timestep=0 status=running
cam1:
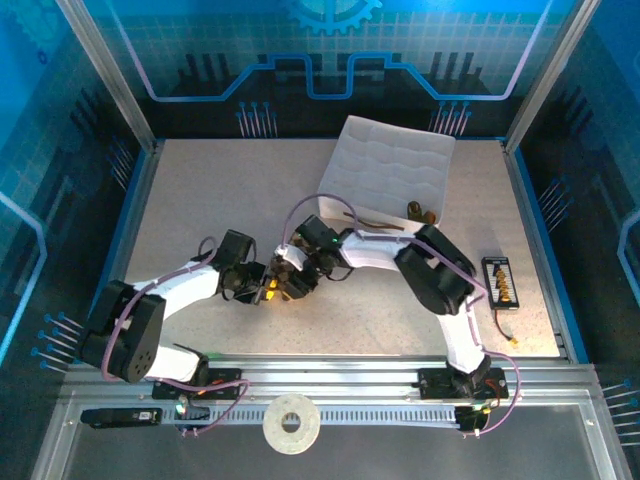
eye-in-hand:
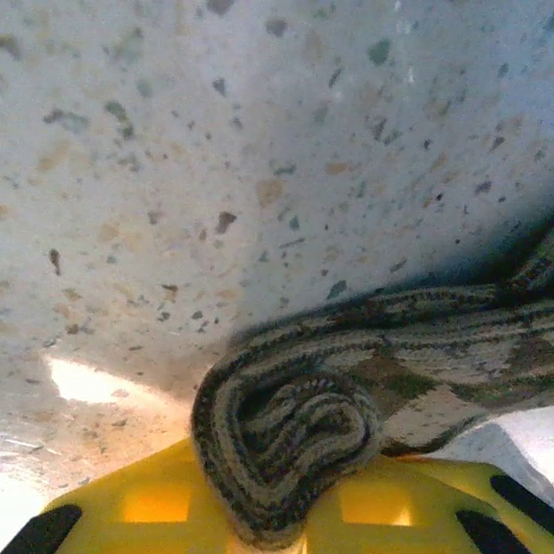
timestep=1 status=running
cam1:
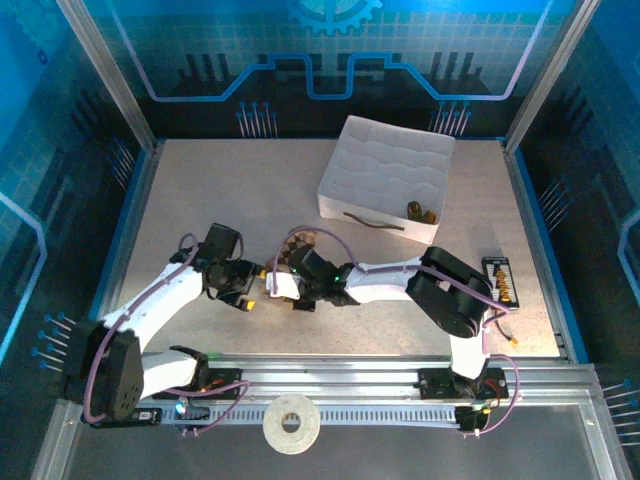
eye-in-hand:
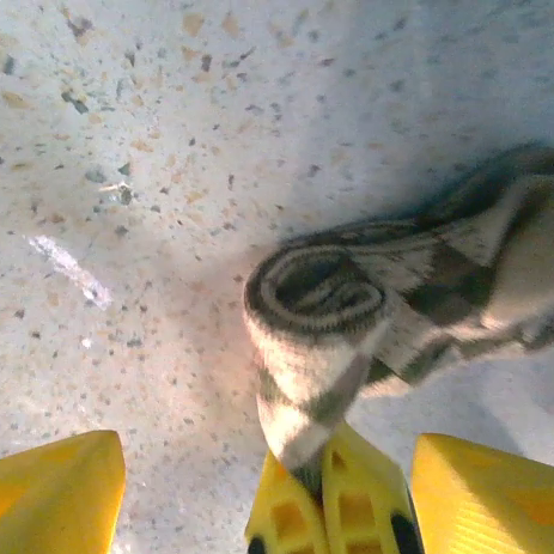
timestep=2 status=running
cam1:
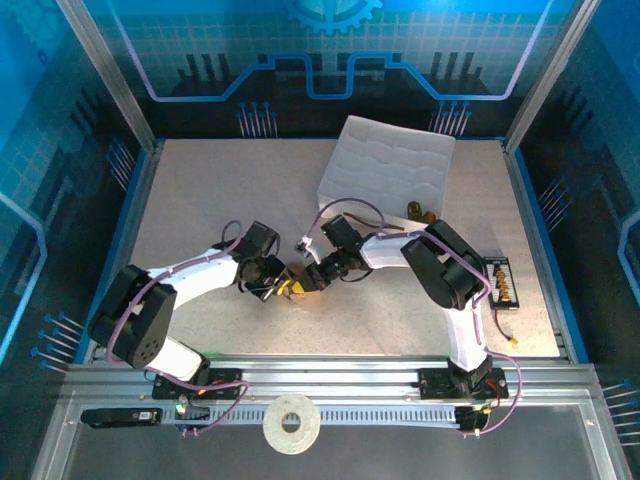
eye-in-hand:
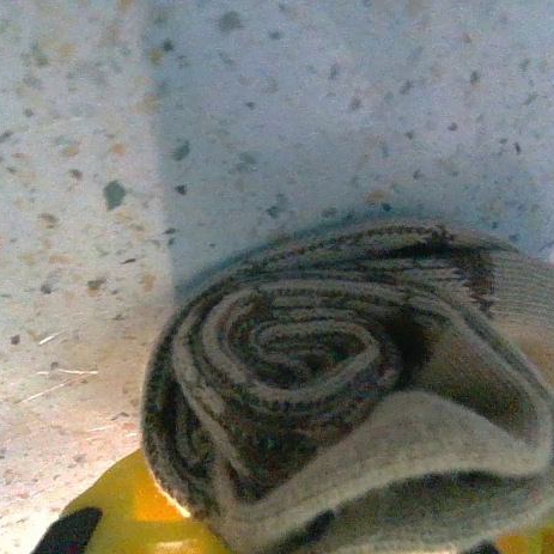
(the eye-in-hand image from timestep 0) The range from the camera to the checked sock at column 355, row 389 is 3 inches.
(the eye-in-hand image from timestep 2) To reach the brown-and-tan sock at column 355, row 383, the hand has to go right.
